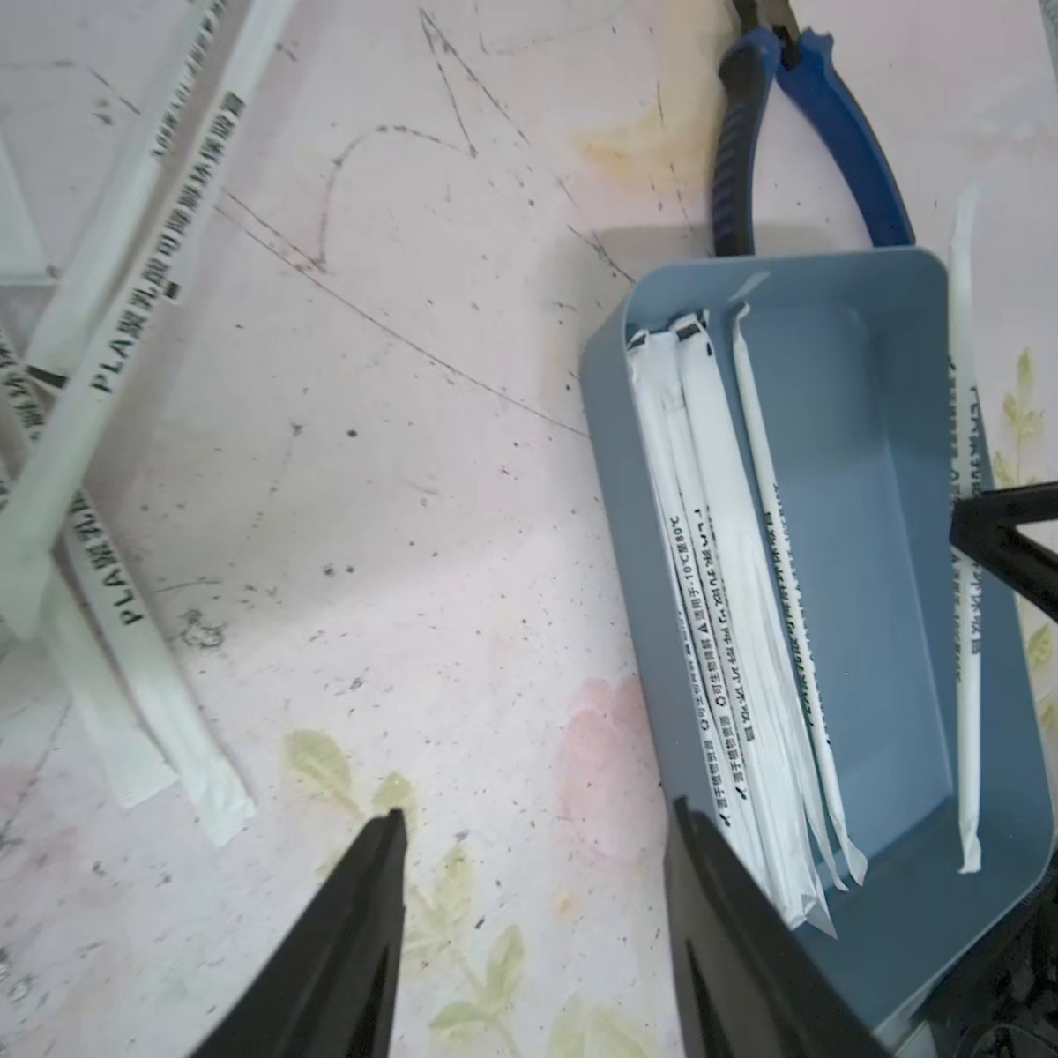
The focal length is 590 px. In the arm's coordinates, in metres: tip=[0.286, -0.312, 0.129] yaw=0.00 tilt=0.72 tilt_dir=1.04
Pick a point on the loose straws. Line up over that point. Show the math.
Loose straws: at (70, 475)
Going straight down, the gripper lands at: (402, 727)
Error right in the image ≈ -0.094 m
Error up in the image ≈ 0.071 m
Image right, in the arm's axes = (cos(yaw), sin(yaw)) = (cos(0.00), sin(0.00)) = (1.000, 0.000)
Image up, in the arm's axes = (-sin(yaw), cos(yaw)) = (0.000, 1.000)
Move = error right × image right + error up × image up = -0.094 × (1.000, 0.000) + 0.071 × (0.000, 1.000) = (-0.094, 0.071) m
Target = tip + move = (0.286, -0.312) + (-0.094, 0.071) = (0.192, -0.241) m
Distance to move = √((-0.094)² + 0.071²) = 0.118 m
Lined up before the move (within 0.02 m)? 0.118 ≥ 0.02, so no
